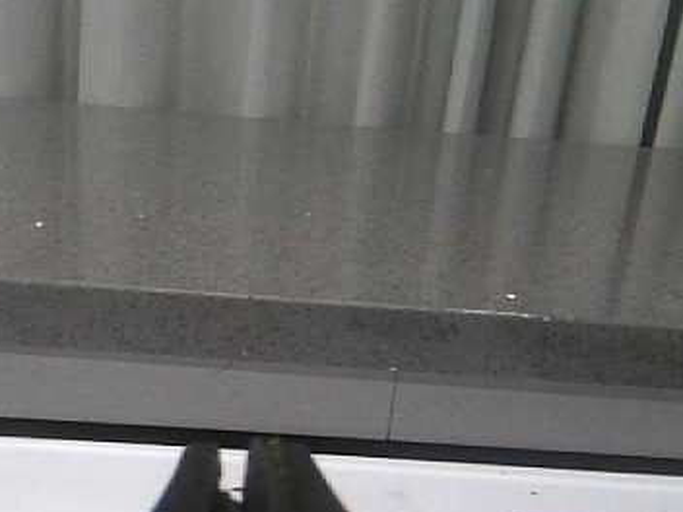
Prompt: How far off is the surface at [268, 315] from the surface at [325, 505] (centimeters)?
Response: 42.7 cm.

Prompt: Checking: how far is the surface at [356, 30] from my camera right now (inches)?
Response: 44.0 in.

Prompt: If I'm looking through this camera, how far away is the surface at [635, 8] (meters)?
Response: 1.141 m.

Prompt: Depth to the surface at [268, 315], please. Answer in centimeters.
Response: 52.7 cm.

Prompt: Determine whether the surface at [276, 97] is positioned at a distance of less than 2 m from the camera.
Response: Yes.

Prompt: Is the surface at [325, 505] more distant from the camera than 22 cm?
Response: No.

